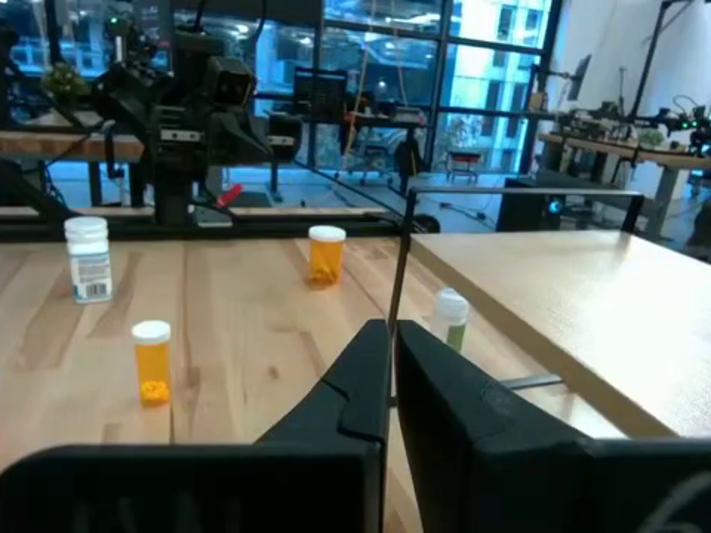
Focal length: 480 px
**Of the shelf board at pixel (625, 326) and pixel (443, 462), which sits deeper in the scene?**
The shelf board at pixel (625, 326)

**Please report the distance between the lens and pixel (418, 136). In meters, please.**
4.38 m

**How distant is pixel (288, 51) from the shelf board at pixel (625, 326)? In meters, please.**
4.24 m

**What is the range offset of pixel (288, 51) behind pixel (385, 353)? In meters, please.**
3.91 m

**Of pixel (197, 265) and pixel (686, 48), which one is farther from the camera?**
Pixel (686, 48)

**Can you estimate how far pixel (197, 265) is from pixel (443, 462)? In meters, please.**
0.59 m

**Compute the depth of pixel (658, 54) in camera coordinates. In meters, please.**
3.97 m

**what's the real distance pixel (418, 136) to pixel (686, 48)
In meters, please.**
2.29 m

